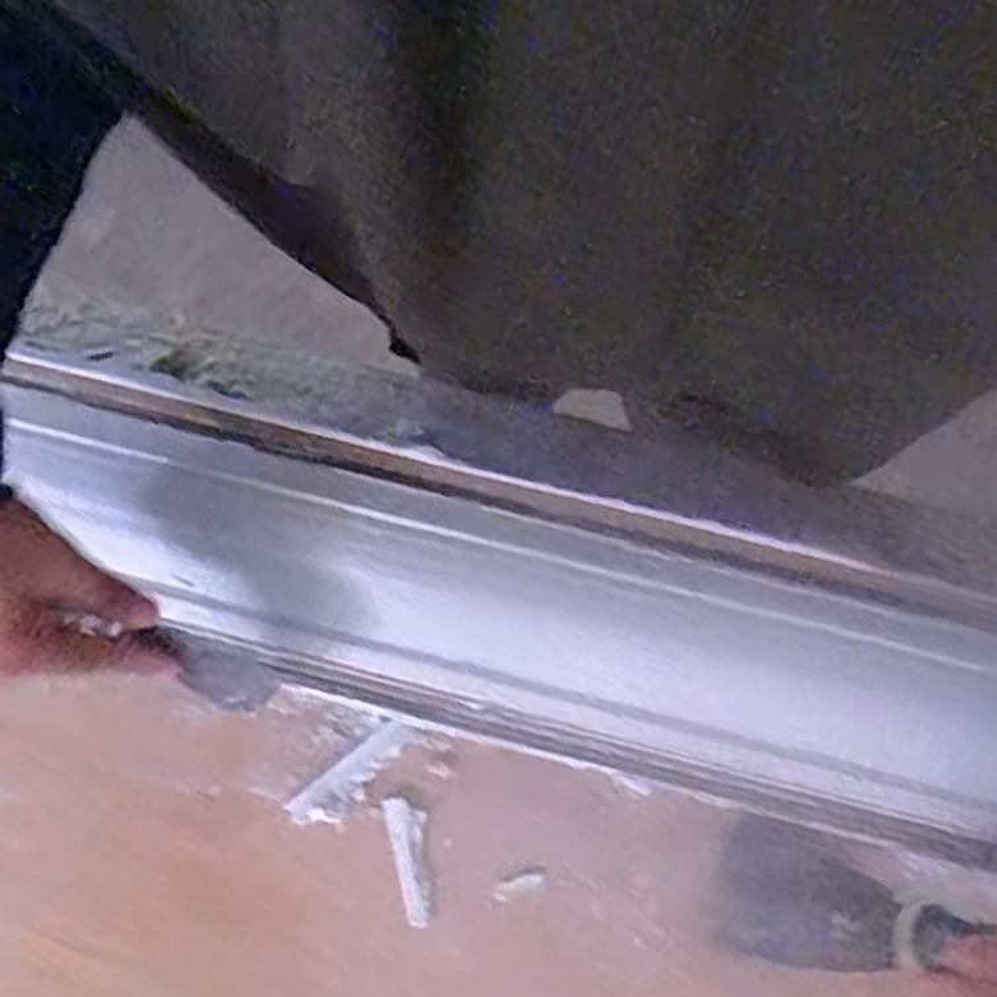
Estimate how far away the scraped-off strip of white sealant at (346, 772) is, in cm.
49.0
